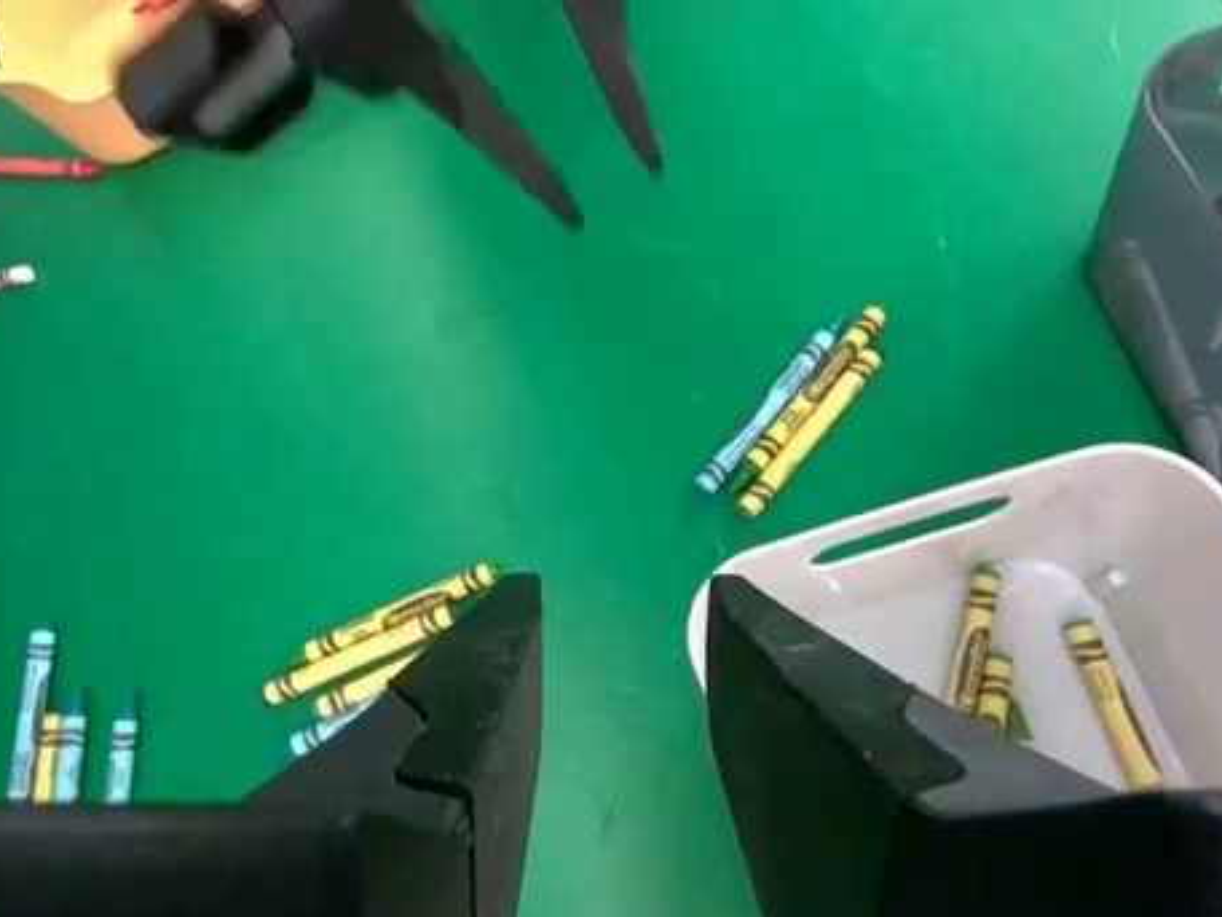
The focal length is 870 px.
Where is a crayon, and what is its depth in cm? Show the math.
Position in the image: (773, 478)
Endpoints: (744, 513), (876, 351)
Size in pixels = √((876 - 744)² + (513 - 351)²) = 209 px
True size ≈ 7.9 cm
Depth = focal length · true size / size in pixels = 870 · 7.9 / 209 = 32.9 cm
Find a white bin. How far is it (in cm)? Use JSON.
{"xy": [1113, 534], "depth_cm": 24.9}
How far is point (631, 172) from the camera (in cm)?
38.3
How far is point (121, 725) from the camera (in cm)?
33.6
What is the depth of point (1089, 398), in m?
0.305
